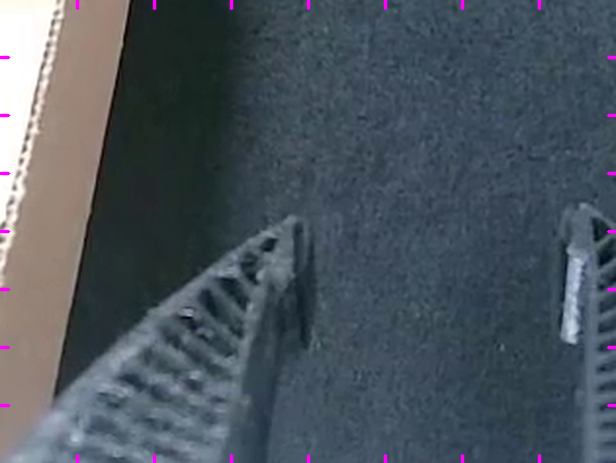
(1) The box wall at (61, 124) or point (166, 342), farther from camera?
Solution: The box wall at (61, 124).
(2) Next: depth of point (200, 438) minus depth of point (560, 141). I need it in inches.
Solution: Approximately -4.1 in.
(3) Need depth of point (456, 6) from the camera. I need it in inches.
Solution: Approximately 8.4 in.
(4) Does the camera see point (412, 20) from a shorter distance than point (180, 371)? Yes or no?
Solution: No.
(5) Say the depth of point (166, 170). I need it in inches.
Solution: Approximately 7.9 in.
